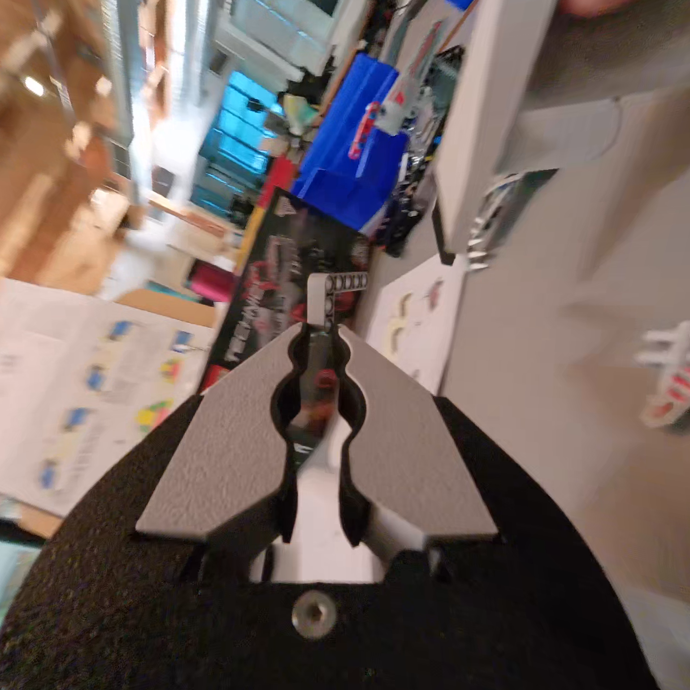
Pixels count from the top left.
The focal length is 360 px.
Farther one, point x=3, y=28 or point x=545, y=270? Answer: Point x=3, y=28
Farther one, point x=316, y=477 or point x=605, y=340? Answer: Point x=316, y=477
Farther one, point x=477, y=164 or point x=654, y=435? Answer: Point x=654, y=435
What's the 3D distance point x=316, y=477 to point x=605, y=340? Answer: 21.9 cm
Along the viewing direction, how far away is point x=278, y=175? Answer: 215.2 cm
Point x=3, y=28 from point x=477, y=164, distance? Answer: 467.2 cm
